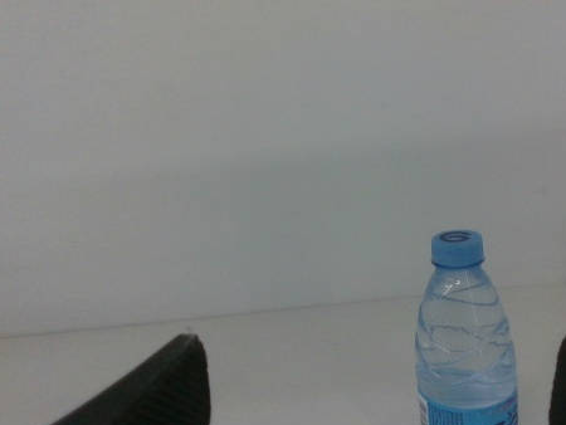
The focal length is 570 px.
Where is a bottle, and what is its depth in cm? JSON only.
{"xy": [464, 345], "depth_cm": 35.0}
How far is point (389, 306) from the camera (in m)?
0.66
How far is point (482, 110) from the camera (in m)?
0.59
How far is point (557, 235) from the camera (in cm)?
64.0
